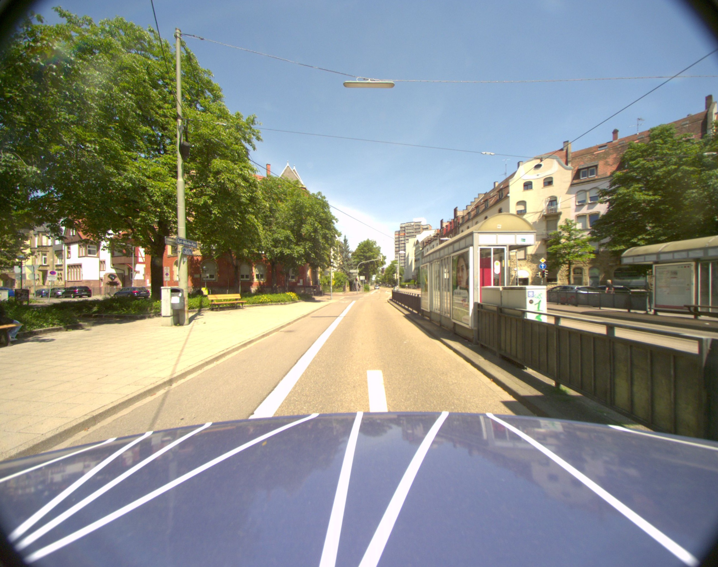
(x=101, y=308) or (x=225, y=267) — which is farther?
(x=225, y=267)

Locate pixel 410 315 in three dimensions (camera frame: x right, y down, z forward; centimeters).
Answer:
(249, 145, 1246)

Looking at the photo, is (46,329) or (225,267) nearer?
(46,329)

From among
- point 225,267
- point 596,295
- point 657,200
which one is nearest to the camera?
point 596,295

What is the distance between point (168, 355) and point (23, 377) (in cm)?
196

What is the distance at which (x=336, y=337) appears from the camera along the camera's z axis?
8.02 metres

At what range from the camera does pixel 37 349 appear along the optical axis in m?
5.79

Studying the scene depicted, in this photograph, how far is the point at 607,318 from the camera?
10673 mm

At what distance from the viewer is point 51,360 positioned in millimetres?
5070

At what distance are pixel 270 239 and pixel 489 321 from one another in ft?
61.7

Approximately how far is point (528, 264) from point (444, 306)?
3759cm

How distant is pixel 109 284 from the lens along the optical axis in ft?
136

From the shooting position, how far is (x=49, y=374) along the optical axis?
443 cm

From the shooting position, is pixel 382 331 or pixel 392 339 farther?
pixel 382 331

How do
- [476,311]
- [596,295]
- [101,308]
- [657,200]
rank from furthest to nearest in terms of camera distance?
[657,200], [596,295], [101,308], [476,311]

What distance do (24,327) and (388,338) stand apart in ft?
31.9

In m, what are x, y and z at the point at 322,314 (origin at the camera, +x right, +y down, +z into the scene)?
(-2.24, 1.64, 14.73)

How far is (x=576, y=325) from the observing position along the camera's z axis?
9.83 metres

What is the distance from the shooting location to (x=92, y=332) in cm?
787

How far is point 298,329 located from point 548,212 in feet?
134

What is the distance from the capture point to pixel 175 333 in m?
8.07

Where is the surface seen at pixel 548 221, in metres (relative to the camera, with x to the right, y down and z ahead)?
(27.23, -9.38, 36.42)

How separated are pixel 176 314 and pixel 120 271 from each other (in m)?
47.4
